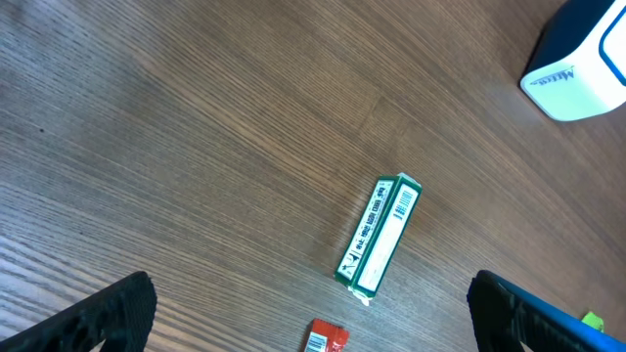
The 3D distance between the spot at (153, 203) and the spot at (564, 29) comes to 410 mm.
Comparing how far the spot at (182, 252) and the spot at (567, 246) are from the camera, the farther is the spot at (567, 246).
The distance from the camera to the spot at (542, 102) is 346 mm.
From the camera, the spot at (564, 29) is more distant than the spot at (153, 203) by 105 mm.
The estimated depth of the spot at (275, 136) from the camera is 242 mm.
